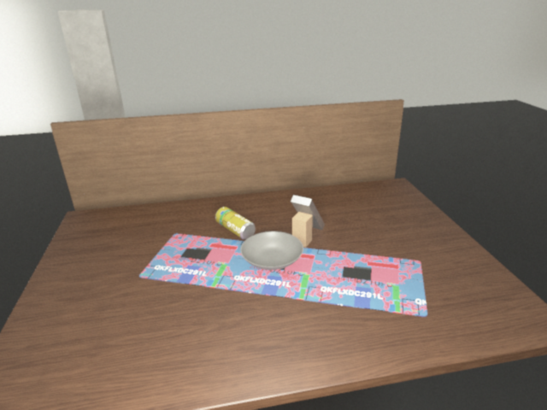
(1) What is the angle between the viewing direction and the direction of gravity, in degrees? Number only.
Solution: 62
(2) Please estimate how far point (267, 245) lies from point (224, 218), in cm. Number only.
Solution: 17
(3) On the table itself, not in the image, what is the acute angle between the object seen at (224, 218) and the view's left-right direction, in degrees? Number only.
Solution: 49
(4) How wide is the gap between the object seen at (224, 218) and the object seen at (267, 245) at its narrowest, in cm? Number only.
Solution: 4
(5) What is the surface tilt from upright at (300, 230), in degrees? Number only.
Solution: 0
